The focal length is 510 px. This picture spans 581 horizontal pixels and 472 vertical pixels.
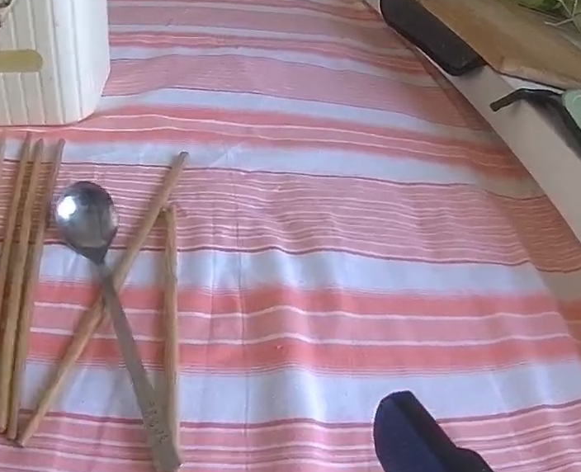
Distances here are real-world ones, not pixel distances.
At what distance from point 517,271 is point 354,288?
127 millimetres

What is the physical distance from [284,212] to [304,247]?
35mm

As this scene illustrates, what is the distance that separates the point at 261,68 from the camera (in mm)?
483

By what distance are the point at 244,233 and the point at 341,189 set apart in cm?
8.8

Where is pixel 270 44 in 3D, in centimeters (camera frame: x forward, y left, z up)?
(53.9, 1.5, 21.2)

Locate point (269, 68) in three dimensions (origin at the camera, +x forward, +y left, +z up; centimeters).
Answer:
(48.6, 1.6, 16.5)

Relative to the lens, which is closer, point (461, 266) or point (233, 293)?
point (233, 293)

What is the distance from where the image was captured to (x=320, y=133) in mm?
412

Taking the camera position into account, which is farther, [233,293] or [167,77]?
[167,77]

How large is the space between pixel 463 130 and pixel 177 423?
389mm

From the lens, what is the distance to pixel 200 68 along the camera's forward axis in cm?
46.3

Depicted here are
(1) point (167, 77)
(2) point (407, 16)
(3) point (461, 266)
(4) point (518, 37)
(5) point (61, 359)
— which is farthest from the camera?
(2) point (407, 16)

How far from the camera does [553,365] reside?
0.883 ft

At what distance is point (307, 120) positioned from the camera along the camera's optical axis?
0.421m

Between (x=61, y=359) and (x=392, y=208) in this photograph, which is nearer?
(x=61, y=359)

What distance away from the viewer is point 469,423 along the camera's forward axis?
234 mm

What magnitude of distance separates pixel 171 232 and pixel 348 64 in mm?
335

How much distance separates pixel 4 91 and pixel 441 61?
444 millimetres

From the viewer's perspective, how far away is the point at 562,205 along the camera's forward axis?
0.368m

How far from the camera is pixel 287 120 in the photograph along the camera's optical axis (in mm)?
417

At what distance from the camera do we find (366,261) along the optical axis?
0.307 m

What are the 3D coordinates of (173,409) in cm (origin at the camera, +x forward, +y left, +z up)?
(21.1, 4.9, -7.7)

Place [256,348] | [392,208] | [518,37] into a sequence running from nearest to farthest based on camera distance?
1. [256,348]
2. [392,208]
3. [518,37]
